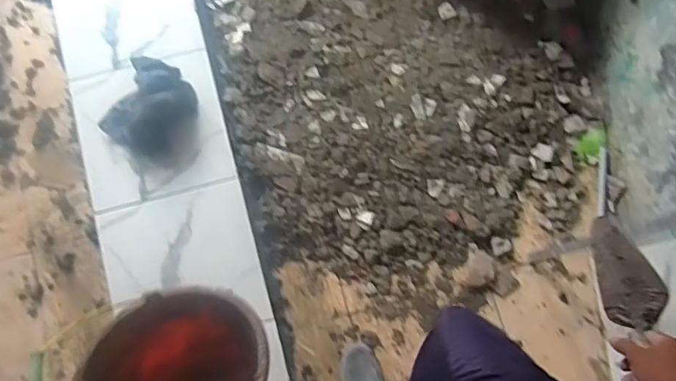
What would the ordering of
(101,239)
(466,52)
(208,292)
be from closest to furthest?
1. (208,292)
2. (101,239)
3. (466,52)

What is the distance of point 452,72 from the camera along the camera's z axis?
1.645 metres

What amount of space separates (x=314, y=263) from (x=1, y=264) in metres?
0.884

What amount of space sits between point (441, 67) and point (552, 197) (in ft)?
1.678

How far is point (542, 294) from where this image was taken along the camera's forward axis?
4.974 ft

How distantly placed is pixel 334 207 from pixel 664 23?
962 millimetres

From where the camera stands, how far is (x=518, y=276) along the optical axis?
5.010ft

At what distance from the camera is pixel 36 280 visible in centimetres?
151.4

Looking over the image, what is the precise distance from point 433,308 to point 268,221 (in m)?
0.526

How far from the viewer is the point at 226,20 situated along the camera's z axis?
167.8 cm

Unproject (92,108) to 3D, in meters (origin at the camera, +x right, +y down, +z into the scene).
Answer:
(-0.697, -0.231, 1.549)

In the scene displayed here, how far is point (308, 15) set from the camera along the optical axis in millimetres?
1693

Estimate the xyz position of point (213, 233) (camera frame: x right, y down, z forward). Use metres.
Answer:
(-0.343, 0.119, 1.488)

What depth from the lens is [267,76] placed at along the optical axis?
64.63 inches

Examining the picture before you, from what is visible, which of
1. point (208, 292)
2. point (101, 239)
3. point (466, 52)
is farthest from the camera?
point (466, 52)

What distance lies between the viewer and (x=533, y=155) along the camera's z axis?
5.228 ft

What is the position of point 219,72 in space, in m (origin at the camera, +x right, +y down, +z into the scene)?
(-0.354, -0.350, 1.631)

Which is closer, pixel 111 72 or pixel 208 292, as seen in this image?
pixel 208 292

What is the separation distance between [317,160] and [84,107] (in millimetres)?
675

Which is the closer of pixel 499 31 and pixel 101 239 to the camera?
pixel 101 239

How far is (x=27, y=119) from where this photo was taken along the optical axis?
1626 mm

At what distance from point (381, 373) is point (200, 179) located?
0.725 meters

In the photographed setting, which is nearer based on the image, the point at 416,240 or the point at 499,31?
the point at 416,240
